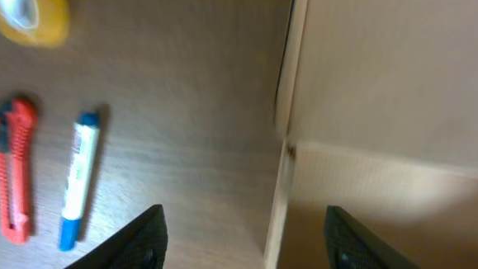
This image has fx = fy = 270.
Q1. Which half of the picture would contain the yellow tape roll, right or left, after a flip that keeps the top and bottom edges where they are?
A1. Right

Q2. During a right-to-left gripper sweep in the camera's view, is the yellow tape roll reached before or after the gripper's present spot?
A2. After

